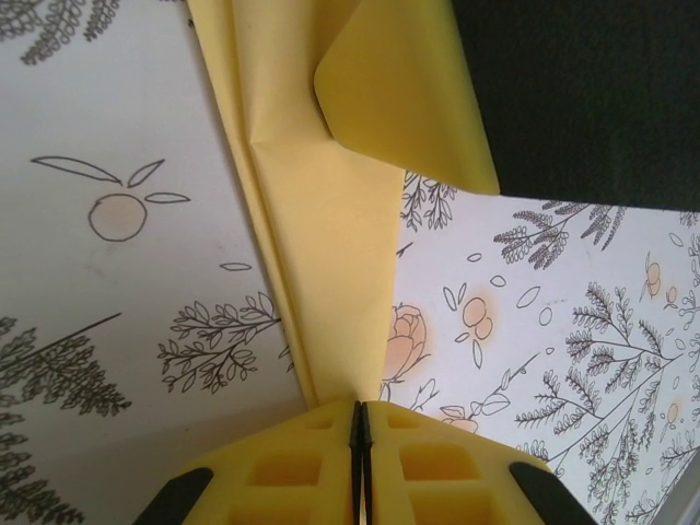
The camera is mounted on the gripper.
What depth does the camera see the point at [331, 486] at?
around 59 millimetres
How far does the point at [27, 84] lie from the point of view of this shot?
around 62 millimetres
Is the point at [32, 430] less than 40 millimetres out from the lens? Yes or no?
no
So how far away from us is the point at [146, 41] in this picture?
around 70 millimetres
How much distance separates the camera from the point at [317, 289]?
around 89 millimetres
How far does the point at [366, 173] lie from the point of view of this shot?
around 92 millimetres
